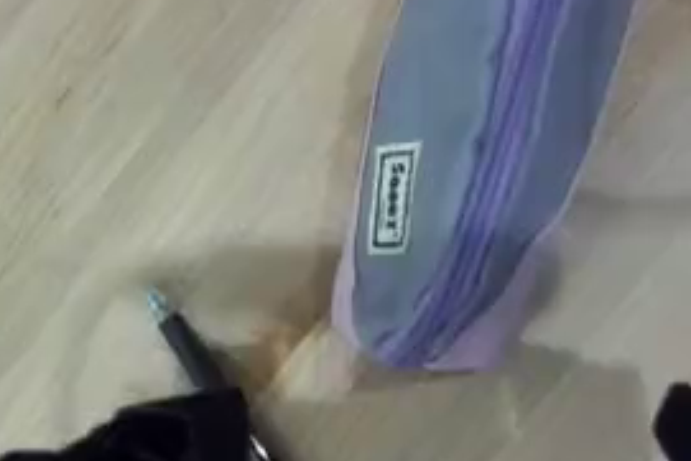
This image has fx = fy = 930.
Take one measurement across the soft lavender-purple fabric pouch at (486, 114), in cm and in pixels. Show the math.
Physical size: about 7.8 cm
Endpoints: (375, 83), (591, 144)
Size in the image = sqrt((591 - 375)^2 + (144 - 83)^2) = 224 px
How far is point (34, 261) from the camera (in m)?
0.402
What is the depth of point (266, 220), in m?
0.393
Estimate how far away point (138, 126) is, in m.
0.398
